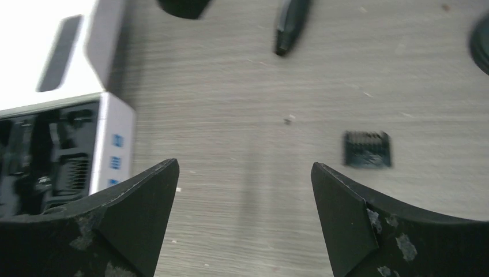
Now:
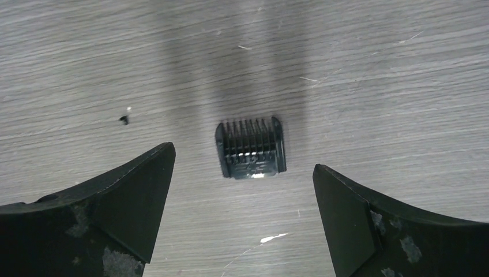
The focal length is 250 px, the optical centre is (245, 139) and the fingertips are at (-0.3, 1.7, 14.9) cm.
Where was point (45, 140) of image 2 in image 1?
[231, 127]
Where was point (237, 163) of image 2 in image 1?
[357, 154]
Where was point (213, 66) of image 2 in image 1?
[350, 102]
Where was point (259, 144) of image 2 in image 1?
[372, 148]
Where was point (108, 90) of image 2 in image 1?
[284, 105]
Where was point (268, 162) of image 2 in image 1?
[378, 157]
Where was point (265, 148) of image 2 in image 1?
[377, 147]
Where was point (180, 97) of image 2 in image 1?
[326, 115]
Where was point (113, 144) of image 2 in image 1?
[272, 136]
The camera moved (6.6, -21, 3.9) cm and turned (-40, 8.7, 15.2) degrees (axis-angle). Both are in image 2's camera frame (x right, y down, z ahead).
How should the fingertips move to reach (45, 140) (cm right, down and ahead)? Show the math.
In image 1: (231, 127)
Lens distortion: small
Without the rotation = (231, 127) rotated by (40, -8.7, -15.2) degrees = (145, -80)
Shift in y = -80 − 140 = -220 px
Pixels from centre = -80 − 139 = -219 px
Depth = (focal length × move down − pixels from centre × move ahead) / shift = (250 × (-21) − (-219) × 3.9) / (-220) = (-5250 − (-854.1)) / (-220) = -4395.9 / (-220) = 20.0 cm
Right of the camera ≈ -16.2 cm
Down from the camera ≈ 0.1 cm
Offset = (right, down, depth) − fingertips = (-16.2, 0.1, 20.0) − (-0.3, 1.7, 14.9) = (-15.9, -1.6, 5.1) cm
Between the fingers? no
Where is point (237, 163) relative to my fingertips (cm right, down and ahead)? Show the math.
In image 1: (357, 154)
Lens distortion: small
Without the rotation = (357, 154) rotated by (40, -8.7, -15.2) degrees = (310, -75)
Shift in y = -75 − 163 = -238 px
Pixels from centre = -75 − 139 = -214 px
Depth = (focal length × move down − pixels from centre × move ahead) / shift = (250 × (-21) − (-214) × 3.9) / (-238) = (-5250 − (-834.6)) / (-238) = -4415.4 / (-238) = 18.6 cm
Right of the camera = (x − centre x) × depth / focal length = (237 − 245) × 18.6 / 250 = -0.6 cm
Down from the camera = (y − centre y) × depth / focal length = (163 − 139) × 18.6 / 250 = 1.8 cm
Offset = (right, down, depth) − fingertips = (-0.6, 1.8, 18.6) − (-0.3, 1.7, 14.9) = (-0.3, 0.1, 3.7) cm
Between the fingers? no
